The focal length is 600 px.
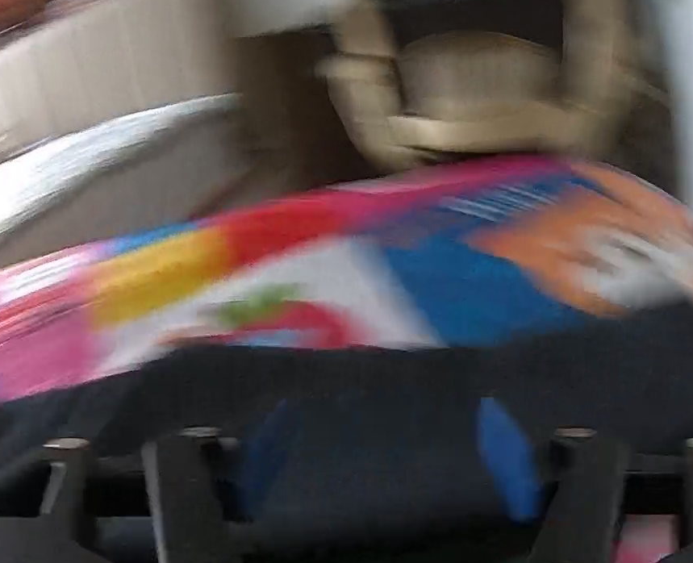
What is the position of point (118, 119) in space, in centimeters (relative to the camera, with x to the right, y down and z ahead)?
(-56.9, -39.4, 138.8)

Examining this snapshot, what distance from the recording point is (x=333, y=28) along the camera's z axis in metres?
1.064

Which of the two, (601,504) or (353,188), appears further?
(353,188)

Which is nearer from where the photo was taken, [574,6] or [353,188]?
[353,188]

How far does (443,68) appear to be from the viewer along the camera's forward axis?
93.9 centimetres

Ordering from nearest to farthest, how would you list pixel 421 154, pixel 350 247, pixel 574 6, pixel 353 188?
1. pixel 350 247
2. pixel 353 188
3. pixel 574 6
4. pixel 421 154

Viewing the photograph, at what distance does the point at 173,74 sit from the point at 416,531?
4.648ft

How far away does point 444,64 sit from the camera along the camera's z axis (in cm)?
93.6

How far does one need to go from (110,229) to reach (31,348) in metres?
0.636

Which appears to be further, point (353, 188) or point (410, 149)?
point (410, 149)

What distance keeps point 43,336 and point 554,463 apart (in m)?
0.413

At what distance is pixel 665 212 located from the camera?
0.407 metres

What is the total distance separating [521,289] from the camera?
321 millimetres

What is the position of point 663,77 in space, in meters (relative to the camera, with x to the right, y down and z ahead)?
(0.525, -0.339, 0.870)

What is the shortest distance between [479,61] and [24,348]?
78.6 cm

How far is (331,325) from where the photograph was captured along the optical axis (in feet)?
1.120

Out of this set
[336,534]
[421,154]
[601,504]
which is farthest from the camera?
[421,154]

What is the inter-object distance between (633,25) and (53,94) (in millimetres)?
1512

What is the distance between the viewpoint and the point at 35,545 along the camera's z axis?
59 millimetres

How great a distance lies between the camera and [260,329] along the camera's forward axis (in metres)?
0.355

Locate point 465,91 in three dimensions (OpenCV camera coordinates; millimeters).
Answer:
(190, -306, 928)

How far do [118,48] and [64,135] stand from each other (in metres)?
0.269

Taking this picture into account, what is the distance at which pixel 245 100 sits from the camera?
4.447ft
